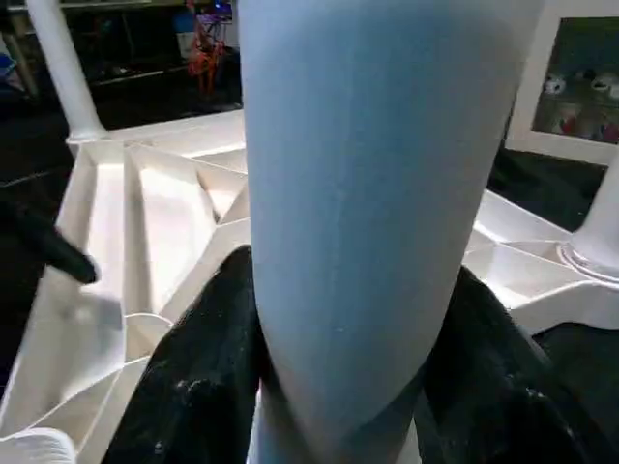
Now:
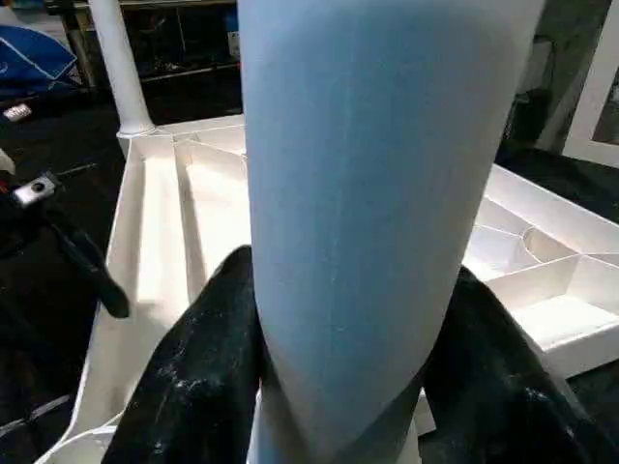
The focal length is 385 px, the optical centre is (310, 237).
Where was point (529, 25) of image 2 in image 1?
on the gripper
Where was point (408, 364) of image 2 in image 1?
on the gripper
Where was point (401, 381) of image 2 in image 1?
on the gripper
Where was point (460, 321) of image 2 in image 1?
on the gripper
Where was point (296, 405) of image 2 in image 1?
on the gripper
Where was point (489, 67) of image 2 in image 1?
on the gripper
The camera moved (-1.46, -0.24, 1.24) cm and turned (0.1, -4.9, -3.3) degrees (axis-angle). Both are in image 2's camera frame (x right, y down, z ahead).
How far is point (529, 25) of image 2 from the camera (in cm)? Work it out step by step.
In image 1: it moves with the camera, so can't triangulate
Depth by eye ≈ 5.0 cm
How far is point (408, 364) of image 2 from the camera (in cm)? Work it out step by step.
In image 1: it moves with the camera, so can't triangulate
Depth by eye ≈ 7.6 cm
